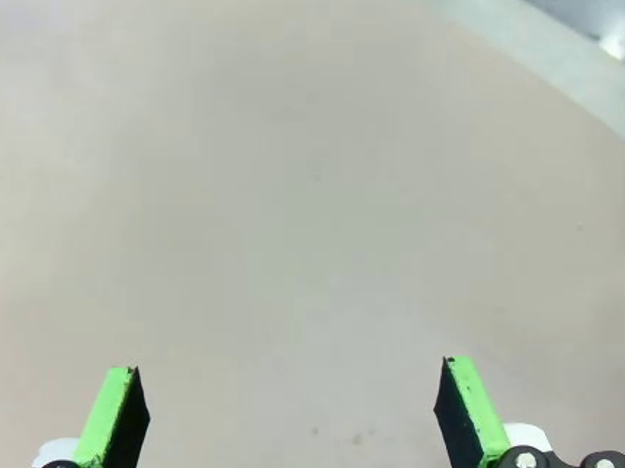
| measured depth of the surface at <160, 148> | 0.452m. |
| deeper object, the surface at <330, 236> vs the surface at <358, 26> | The surface at <358, 26>. |
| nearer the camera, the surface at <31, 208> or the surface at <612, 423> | The surface at <612, 423>. |
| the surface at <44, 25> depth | 0.611m. |
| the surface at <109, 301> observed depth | 0.385m. |
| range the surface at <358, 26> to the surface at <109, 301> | 0.337m. |
